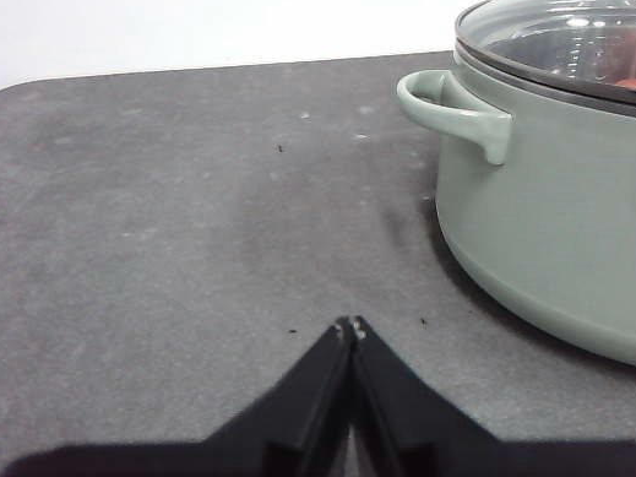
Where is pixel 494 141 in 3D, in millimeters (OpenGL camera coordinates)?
(78, 43, -242)

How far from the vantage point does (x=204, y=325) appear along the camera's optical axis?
1.037ft

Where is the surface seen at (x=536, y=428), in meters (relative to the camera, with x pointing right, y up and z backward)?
(0.096, -0.084, -0.243)

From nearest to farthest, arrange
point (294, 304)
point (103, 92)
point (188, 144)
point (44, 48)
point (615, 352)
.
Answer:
point (615, 352) < point (294, 304) < point (188, 144) < point (103, 92) < point (44, 48)

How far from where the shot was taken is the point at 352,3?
734 millimetres

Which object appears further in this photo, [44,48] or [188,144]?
[44,48]

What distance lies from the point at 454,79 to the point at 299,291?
150mm

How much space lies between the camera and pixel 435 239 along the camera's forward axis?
0.370 meters

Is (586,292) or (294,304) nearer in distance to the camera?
(586,292)

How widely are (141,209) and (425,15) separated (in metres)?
0.512

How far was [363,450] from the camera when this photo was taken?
0.350 feet

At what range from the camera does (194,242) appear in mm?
389

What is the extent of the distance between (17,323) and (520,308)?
276 mm

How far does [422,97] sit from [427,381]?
14.9 cm

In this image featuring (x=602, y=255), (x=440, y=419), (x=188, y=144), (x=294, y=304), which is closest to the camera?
(x=440, y=419)

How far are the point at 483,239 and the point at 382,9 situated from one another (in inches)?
22.02

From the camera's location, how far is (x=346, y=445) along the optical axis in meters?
0.141

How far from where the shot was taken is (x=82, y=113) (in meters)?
0.626

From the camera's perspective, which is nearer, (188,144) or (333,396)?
(333,396)

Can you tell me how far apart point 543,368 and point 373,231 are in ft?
0.500

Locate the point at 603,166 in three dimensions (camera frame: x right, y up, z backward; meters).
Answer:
(0.111, 0.028, -0.210)

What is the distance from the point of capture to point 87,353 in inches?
12.00

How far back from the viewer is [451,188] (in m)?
0.299
